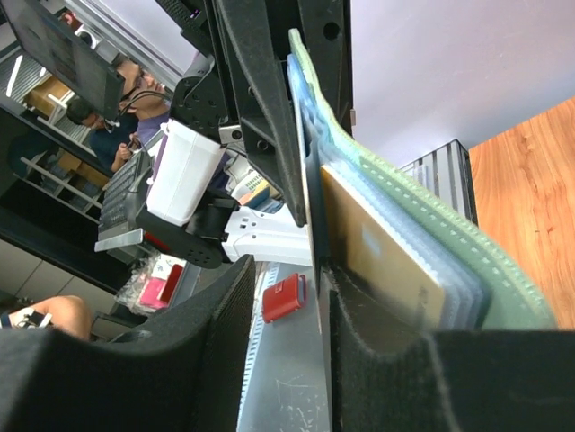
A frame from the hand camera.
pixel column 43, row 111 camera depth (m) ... 3.859
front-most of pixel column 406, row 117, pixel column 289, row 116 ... pixel column 289, row 116
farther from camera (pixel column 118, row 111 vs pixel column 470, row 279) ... pixel column 118, row 111
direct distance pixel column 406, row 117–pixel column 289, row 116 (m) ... 0.570
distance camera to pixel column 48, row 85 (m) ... 3.818
